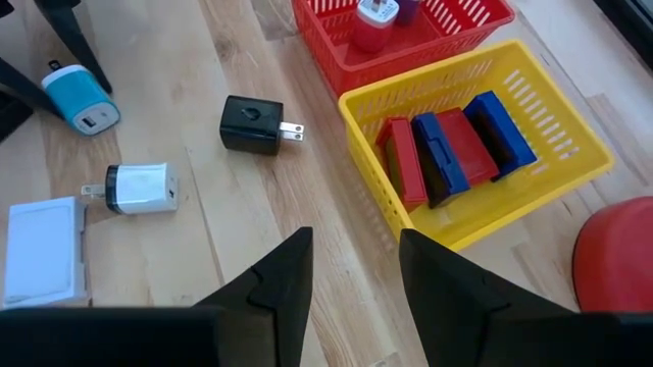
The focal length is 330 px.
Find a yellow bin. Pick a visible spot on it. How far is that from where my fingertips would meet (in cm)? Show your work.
Where the fingertips would meet: pixel (358, 241), depth ≈ 10.9 cm
Yellow bin: pixel (571, 153), depth ≈ 23.0 cm
Forward = object depth - fingertip depth = 23.0 - 10.9 = 12.1 cm
Right of the fingertips ≈ 16.1 cm
Down from the fingertips ≈ -4.1 cm
Distance = √(forward² + right² + down²) = √(12.1² + 16.1² + (-4.1)²) = 20.6 cm
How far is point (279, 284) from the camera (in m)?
0.067
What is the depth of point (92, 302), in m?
0.197
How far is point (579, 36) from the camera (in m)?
0.336
